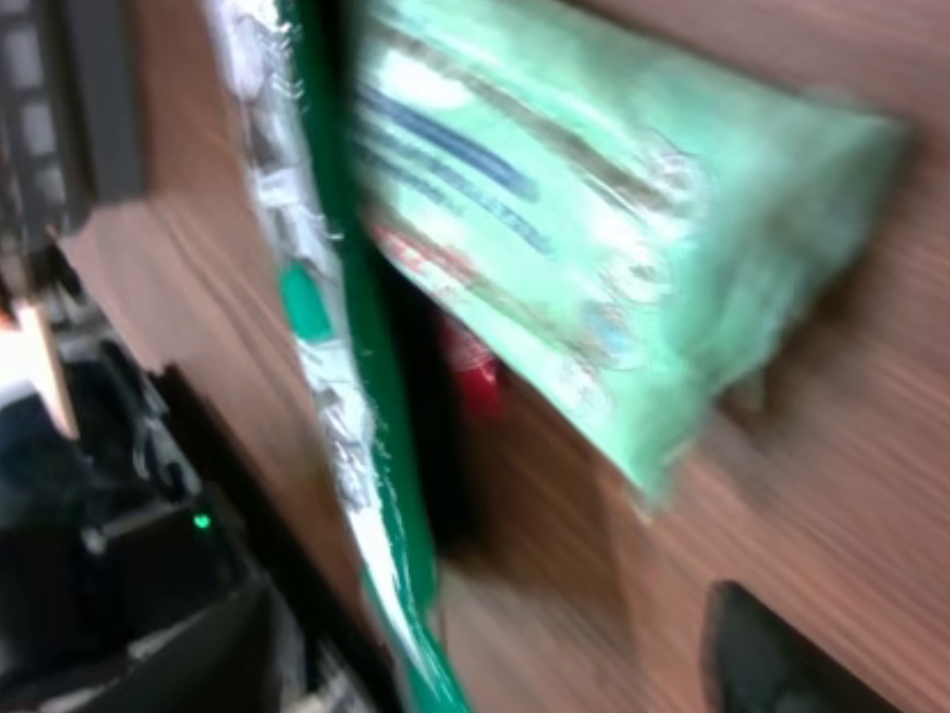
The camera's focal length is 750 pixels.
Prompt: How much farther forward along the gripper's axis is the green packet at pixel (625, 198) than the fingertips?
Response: 5.4cm.

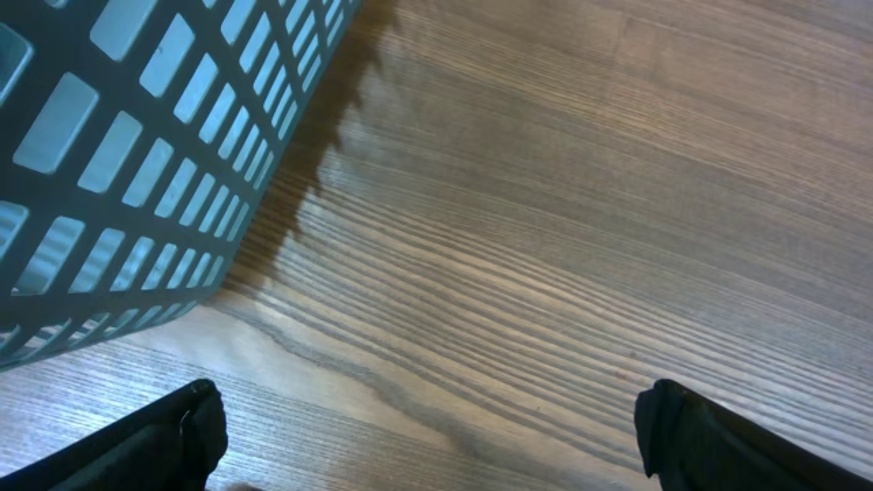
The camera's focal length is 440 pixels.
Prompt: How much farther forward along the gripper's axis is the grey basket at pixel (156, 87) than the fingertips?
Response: 8.6cm.

